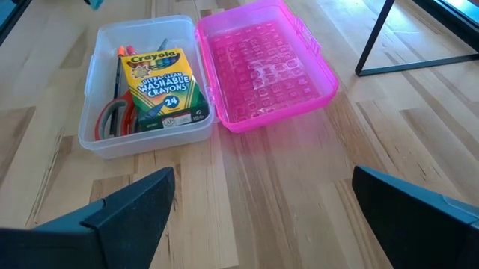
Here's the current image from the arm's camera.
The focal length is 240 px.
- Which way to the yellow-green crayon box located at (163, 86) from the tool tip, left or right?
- Left for the yellow-green crayon box located at (163, 86).
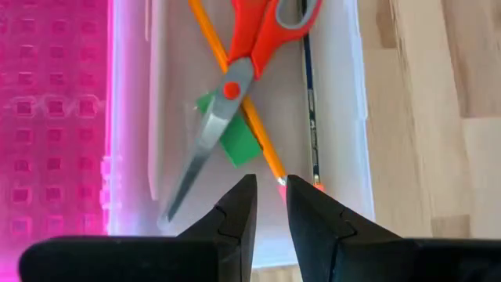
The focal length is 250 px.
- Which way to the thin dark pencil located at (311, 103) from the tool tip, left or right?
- Right for the thin dark pencil located at (311, 103).
